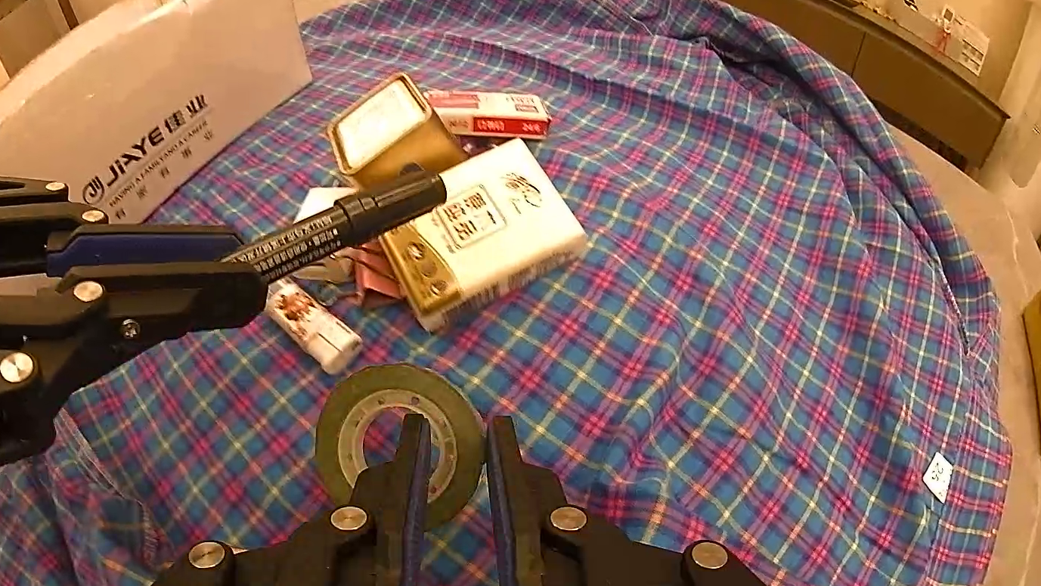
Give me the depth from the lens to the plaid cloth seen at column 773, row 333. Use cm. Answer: 17.2 centimetres
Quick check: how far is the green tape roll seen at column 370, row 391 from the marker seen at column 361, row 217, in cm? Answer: 4.9 centimetres
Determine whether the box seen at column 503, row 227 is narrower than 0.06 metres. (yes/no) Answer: no
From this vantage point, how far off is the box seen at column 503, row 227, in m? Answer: 0.177 metres
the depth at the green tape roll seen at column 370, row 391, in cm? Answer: 12.5 centimetres
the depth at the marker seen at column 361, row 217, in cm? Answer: 13.0 centimetres
